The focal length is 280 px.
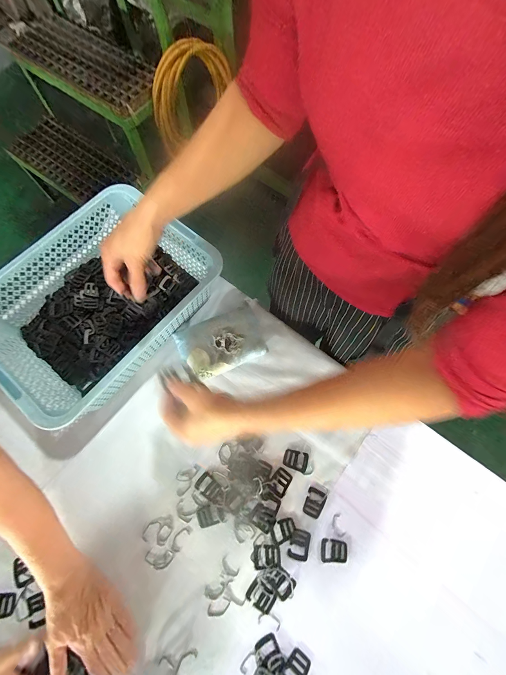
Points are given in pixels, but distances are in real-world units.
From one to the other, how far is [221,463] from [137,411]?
186 millimetres

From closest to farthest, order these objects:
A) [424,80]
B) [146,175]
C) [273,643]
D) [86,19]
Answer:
[424,80] → [273,643] → [146,175] → [86,19]

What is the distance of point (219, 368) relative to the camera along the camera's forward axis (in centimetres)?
52.8

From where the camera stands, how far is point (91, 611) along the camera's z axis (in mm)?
401

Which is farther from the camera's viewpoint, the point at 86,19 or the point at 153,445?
the point at 86,19

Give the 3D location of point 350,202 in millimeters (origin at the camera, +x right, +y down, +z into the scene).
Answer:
(95, -131, 274)

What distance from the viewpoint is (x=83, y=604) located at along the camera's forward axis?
0.401m

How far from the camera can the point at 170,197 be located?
343 millimetres

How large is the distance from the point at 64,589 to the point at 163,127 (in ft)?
4.250

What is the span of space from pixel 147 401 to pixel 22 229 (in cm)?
173.7

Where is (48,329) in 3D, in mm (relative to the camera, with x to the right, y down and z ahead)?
(-403, -16, 553)

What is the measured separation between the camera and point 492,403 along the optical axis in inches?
8.81

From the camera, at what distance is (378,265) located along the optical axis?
1.109ft

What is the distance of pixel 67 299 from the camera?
557mm

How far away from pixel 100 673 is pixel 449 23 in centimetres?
74.8

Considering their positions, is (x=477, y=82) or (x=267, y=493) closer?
(x=477, y=82)

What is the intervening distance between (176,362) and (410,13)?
0.534 metres

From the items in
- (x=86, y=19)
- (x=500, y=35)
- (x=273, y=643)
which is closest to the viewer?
(x=500, y=35)

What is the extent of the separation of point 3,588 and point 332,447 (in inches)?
22.48

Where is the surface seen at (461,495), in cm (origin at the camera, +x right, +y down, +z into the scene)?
(41.2, 31.1, 55.3)

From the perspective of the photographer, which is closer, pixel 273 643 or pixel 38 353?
pixel 273 643

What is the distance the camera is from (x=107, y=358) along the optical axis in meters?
0.532

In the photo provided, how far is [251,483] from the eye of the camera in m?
0.487
